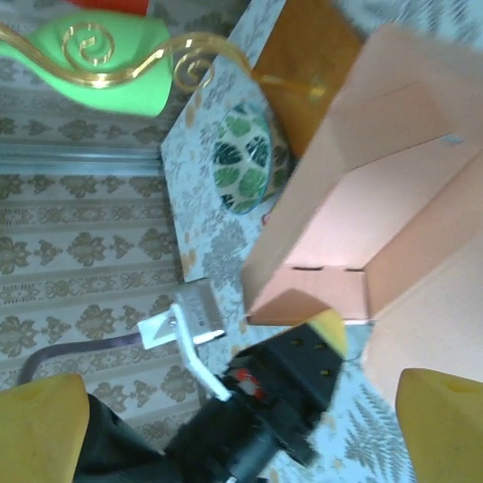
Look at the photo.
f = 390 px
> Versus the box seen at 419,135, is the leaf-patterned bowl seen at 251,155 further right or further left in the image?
Left
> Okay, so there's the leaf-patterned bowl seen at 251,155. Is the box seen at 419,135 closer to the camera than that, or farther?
Closer
